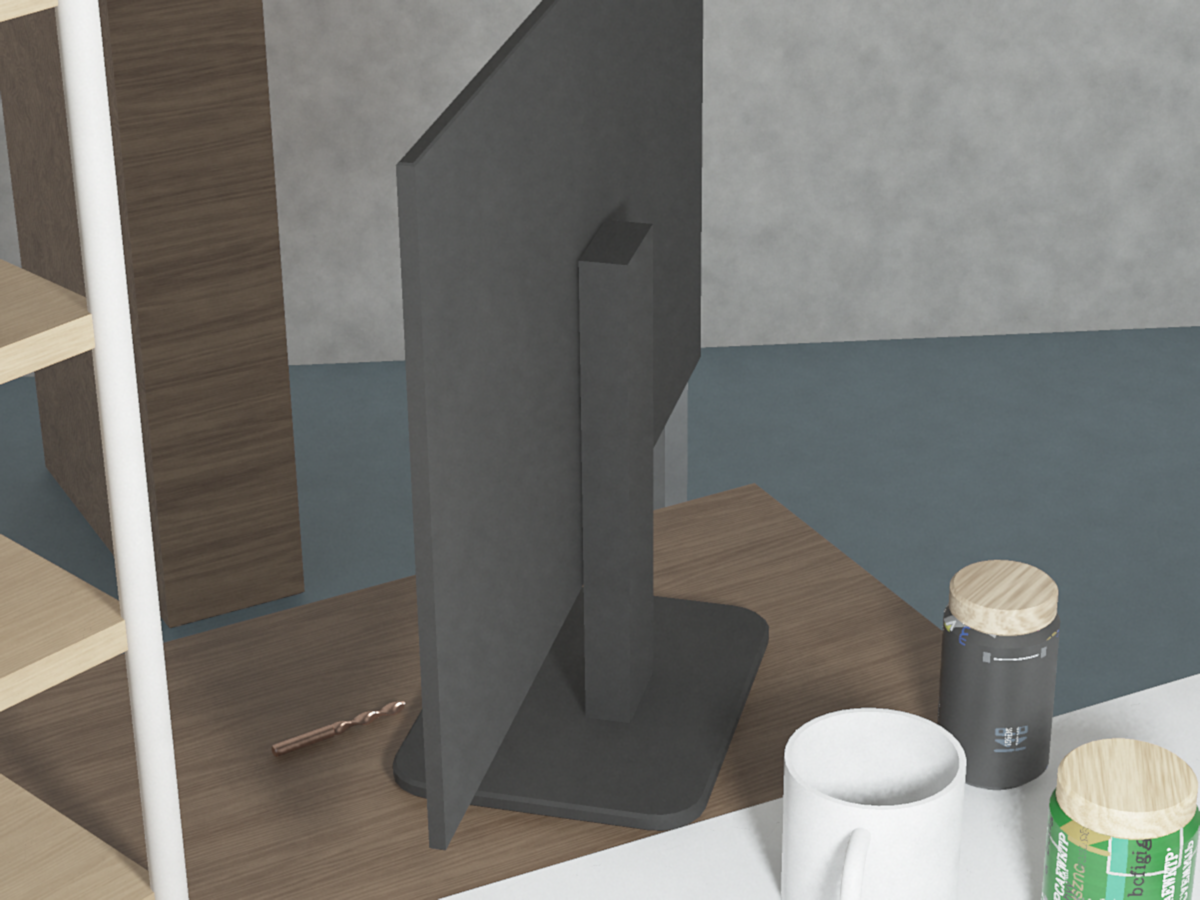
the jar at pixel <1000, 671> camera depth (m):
1.35
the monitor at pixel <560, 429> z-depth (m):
1.32
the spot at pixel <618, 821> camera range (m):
1.36
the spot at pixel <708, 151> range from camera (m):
3.70
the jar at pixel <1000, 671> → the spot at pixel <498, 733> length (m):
0.27
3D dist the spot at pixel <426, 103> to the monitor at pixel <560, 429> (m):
2.37
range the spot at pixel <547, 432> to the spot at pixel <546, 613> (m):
0.10
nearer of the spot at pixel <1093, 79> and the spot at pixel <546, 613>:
spot at pixel <546, 613>
